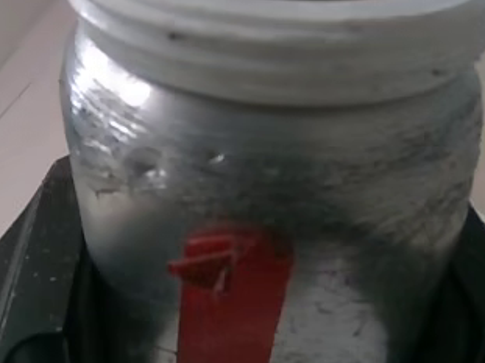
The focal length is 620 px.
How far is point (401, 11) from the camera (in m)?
0.051
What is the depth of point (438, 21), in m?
0.052
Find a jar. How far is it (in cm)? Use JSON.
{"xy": [276, 151], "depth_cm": 5.3}
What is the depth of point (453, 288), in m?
0.065
